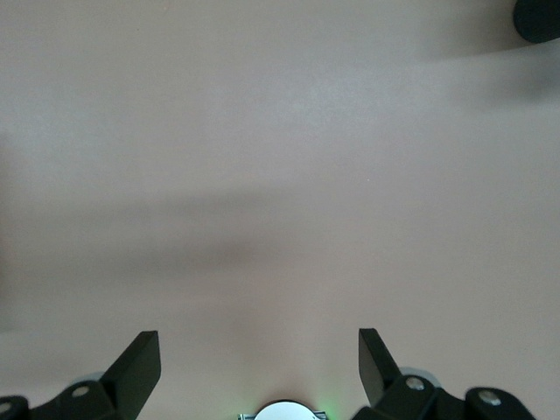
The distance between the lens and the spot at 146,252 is 651 mm.
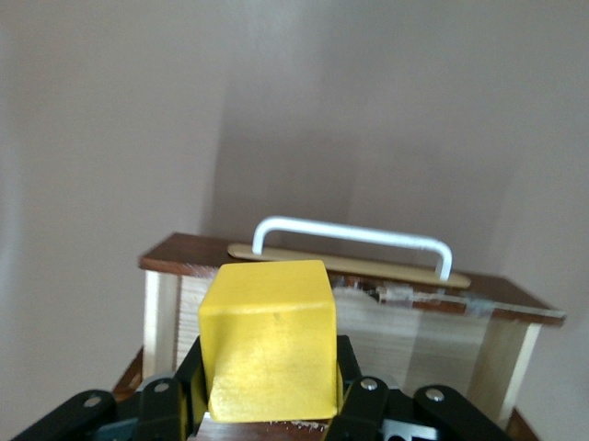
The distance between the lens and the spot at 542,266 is 449 mm.
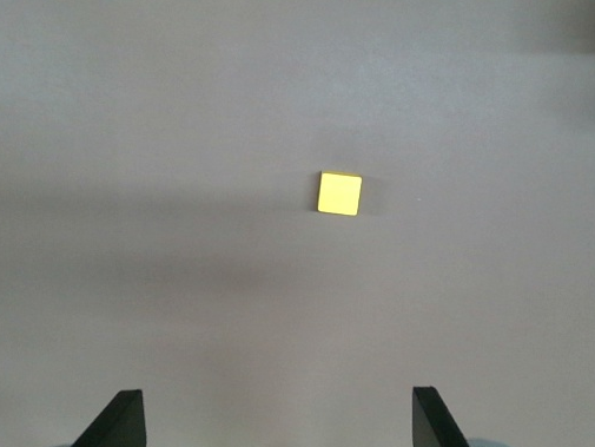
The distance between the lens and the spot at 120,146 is 622 mm.
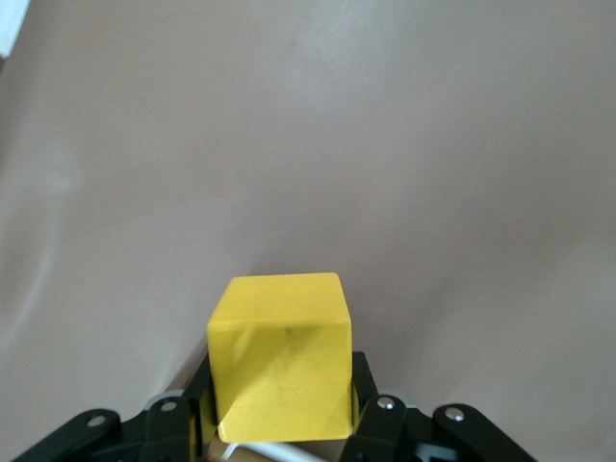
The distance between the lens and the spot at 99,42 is 432 mm.
